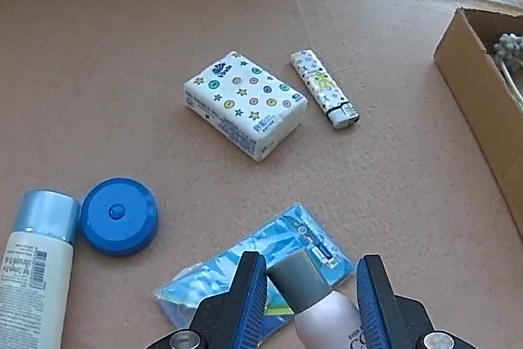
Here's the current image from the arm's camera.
Reading across the image the way English is read, which one comes earlier, the white patterned tissue pack or the pale blue cap at <45, 212>?
The pale blue cap.
To drag a selection box from the center of the white patterned tissue pack to the center of the round blue lid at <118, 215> in top-origin pixel coordinates, would the y displacement be negative or positive?
Positive.
If you crop this photo a little at a time from the bottom edge, which of the grey cap at <296, 277> or the white patterned tissue pack gets cut off first?
The grey cap.
Compared with the pale blue cap at <45, 212>, which side edge of the frame is the white patterned tissue pack farther from, left or right?
Left.
When carrying the white patterned tissue pack past obstacles, does the arm need less clearance than with the pale blue cap at <45, 212>?
No.
Which way should the camera pan to bring the round blue lid to the centre of the view, left or right?
Left.
